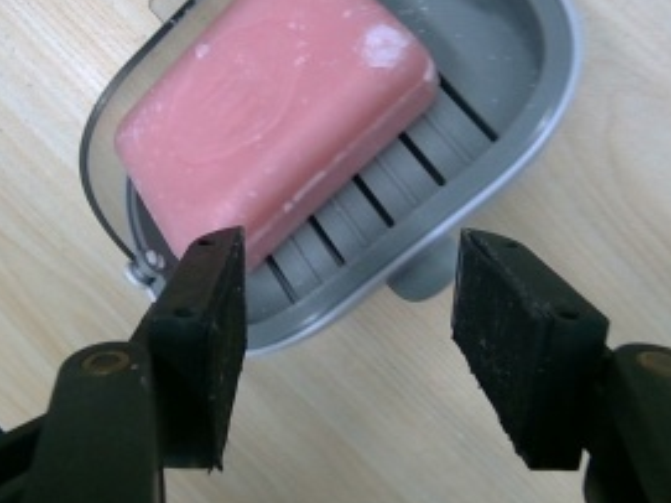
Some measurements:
Q: Check this for me: is the pink soap wider than 1 in?
A: yep
Q: Going by the photo, to move the grey soap dish @ (491, 21) to where the pink soap is, would you go right or left?
A: left
